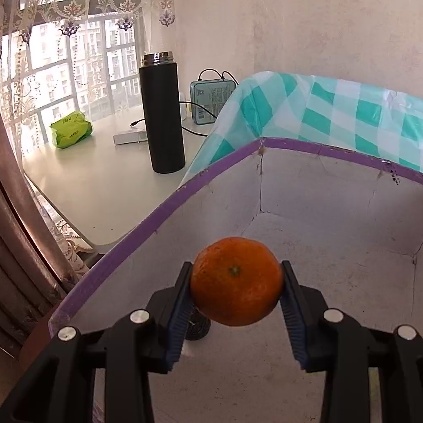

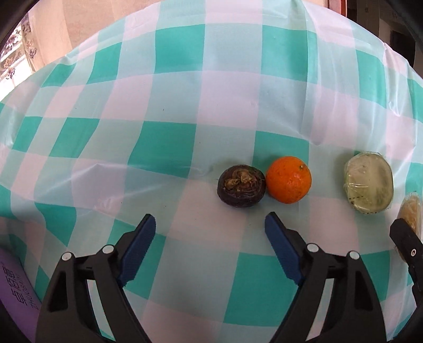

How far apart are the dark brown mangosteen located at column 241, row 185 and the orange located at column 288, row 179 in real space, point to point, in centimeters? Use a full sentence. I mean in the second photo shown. The orange located at column 288, row 179 lies at a distance from the dark brown mangosteen located at column 241, row 185 of about 3.6cm.
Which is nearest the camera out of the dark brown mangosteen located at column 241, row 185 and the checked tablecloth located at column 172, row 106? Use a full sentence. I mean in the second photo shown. Out of the dark brown mangosteen located at column 241, row 185 and the checked tablecloth located at column 172, row 106, closest to the camera is the dark brown mangosteen.
